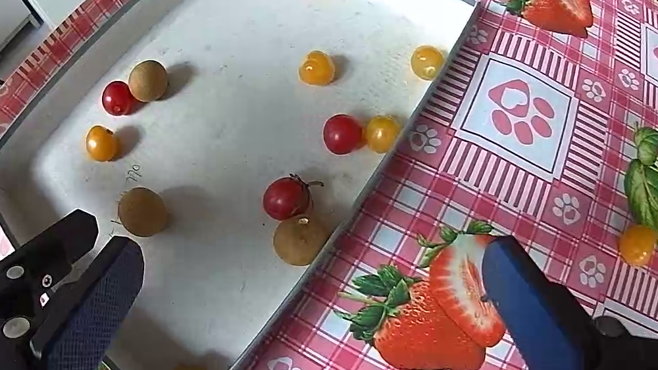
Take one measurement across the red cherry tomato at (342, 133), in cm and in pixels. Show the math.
Real span ≈ 2.2 cm
Edges: (342, 114), (342, 154)
Apparent span = 154 - 114 = 40 px
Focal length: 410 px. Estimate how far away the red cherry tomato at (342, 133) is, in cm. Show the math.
Distance from the camera = focal length × real span / apparent span = 410 × 2.2 / 40 = 22.6 cm
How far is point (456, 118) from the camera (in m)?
0.233
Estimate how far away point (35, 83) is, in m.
0.243
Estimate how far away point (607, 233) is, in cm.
18.5
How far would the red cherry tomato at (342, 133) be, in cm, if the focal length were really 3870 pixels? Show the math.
Distance from the camera = focal length × real span / apparent span = 3870 × 2.2 / 40 = 212.8 cm
